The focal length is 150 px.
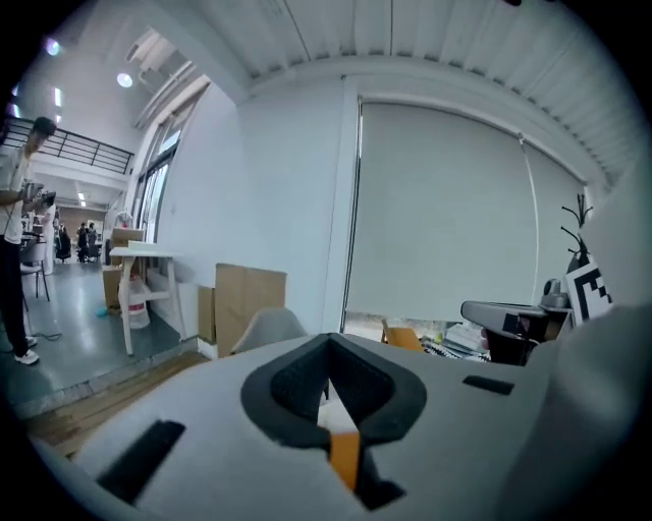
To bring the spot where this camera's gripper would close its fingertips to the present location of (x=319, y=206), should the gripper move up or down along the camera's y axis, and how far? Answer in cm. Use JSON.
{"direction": "up", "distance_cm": 38.4}

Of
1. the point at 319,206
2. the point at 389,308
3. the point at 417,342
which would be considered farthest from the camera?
the point at 389,308

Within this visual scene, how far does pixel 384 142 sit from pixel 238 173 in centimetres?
116.4

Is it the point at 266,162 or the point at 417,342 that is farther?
the point at 266,162

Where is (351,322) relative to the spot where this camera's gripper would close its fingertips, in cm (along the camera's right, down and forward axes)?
(18.3, 41.7, 101.2)

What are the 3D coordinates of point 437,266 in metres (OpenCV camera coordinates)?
(0.760, 0.036, 0.924)

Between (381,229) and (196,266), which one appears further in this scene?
(196,266)

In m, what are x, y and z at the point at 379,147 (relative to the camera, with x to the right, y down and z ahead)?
(0.399, -0.870, 0.980)

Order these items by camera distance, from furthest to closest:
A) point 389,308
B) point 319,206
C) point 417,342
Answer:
point 389,308
point 319,206
point 417,342

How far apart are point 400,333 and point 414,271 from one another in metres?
0.449

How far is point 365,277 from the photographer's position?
1.039m

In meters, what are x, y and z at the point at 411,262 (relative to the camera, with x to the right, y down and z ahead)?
(0.570, 0.008, 0.967)

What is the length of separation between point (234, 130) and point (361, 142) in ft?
3.835

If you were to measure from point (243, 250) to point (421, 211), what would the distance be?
1.278 meters

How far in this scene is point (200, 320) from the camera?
1.084 metres

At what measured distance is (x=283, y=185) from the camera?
0.942m

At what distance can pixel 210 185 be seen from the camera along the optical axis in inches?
43.66

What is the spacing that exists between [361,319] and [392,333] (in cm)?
39.7

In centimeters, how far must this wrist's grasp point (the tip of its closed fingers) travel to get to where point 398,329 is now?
81.2

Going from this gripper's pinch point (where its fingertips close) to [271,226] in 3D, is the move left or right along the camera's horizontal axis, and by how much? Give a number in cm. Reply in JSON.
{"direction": "left", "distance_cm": 37.4}

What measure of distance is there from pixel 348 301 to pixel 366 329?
0.275m

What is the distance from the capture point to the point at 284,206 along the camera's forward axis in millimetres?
943

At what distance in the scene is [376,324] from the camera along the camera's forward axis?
1073 mm

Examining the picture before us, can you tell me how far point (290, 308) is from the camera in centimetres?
94.8

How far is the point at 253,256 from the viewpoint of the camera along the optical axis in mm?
1003

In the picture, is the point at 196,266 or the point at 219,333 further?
the point at 196,266

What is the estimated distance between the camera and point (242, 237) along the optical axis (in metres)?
1.022
